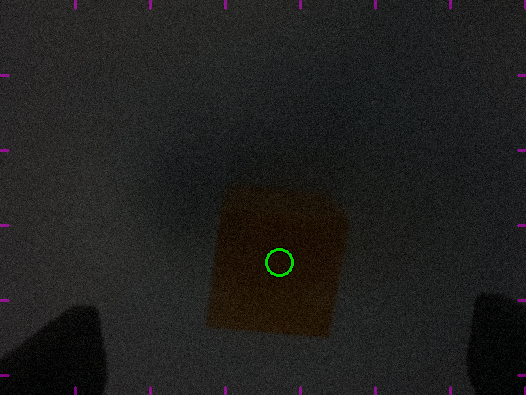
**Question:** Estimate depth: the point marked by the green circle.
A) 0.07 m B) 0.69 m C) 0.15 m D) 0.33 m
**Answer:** C) 0.15 m

